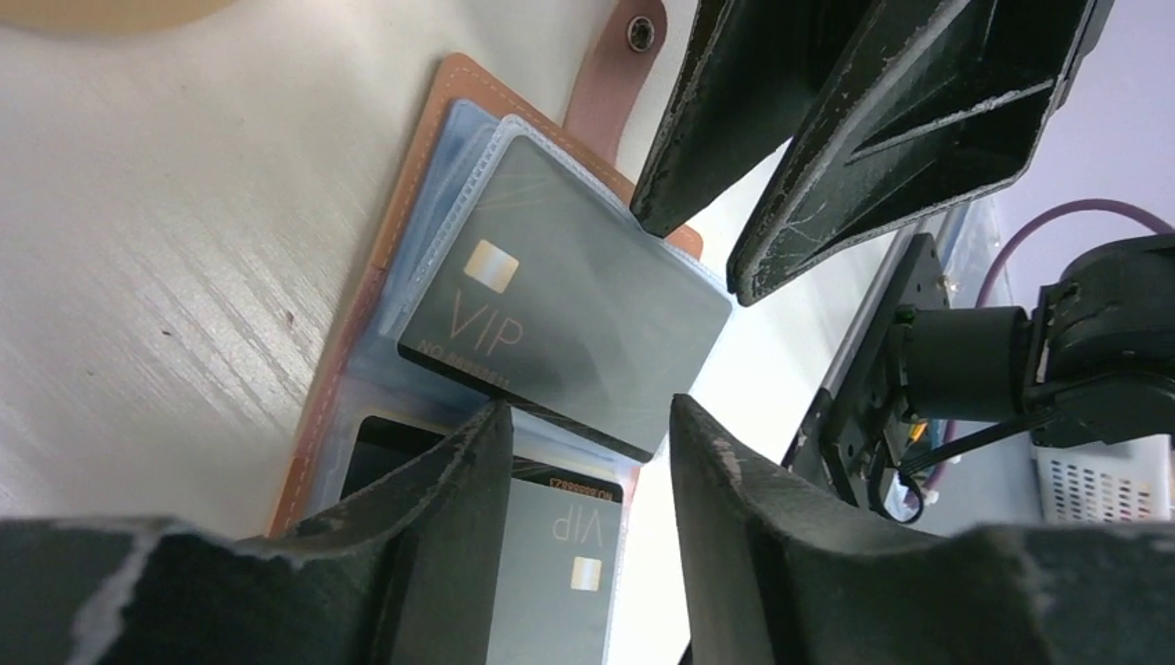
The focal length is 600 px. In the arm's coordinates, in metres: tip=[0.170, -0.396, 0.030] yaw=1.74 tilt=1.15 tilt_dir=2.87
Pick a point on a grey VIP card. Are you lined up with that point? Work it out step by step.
Grey VIP card: at (568, 299)
Where the gripper would land, going straight down: (569, 408)
Gap right in the image ≈ -0.008 m
Gap up in the image ≈ 0.027 m
Image right, in the arm's axes = (cos(yaw), sin(yaw)) = (cos(1.74), sin(1.74)) = (-0.168, 0.986)
Image up, in the arm's axes = (-sin(yaw), cos(yaw)) = (-0.986, -0.168)
Move = gap right × image right + gap up × image up = -0.008 × (-0.168, 0.986) + 0.027 × (-0.986, -0.168) = (-0.025, -0.012) m
New position = tip + move = (0.170, -0.396) + (-0.025, -0.012) = (0.145, -0.408) m
Length of the move = √((-0.025)² + (-0.012)²) = 0.028 m
Lined up (within 0.02 m)? 0.028 ≥ 0.02, so no
